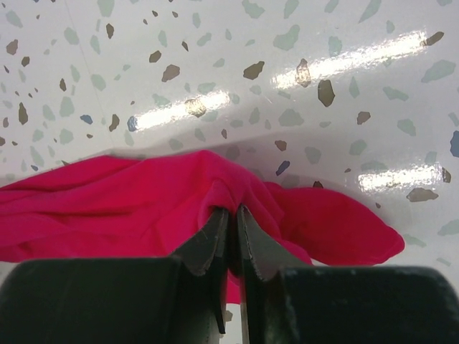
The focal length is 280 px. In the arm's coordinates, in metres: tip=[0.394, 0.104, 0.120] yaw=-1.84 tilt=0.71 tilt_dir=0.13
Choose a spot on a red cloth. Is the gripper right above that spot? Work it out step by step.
Red cloth: at (102, 206)
Where the gripper would land: (257, 185)
Offset right in the picture ≈ -0.160 m
Offset up in the picture ≈ -0.040 m
Picture right, in the arm's axes = (cos(yaw), sin(yaw)) = (cos(-1.84), sin(-1.84)) = (-0.266, -0.964)
Picture up, in the arm's axes = (-sin(yaw), cos(yaw)) = (0.964, -0.266)
Move = offset right × picture right + offset up × picture up = -0.160 × (-0.266, -0.964) + (-0.040) × (0.964, -0.266) = (0.004, 0.165) m
New position = tip + move = (0.394, 0.104) + (0.004, 0.165) = (0.398, 0.269) m
Length of the move = √(0.004² + 0.165²) = 0.165 m
Lined up (within 0.02 m)? 0.165 ≥ 0.02, so no
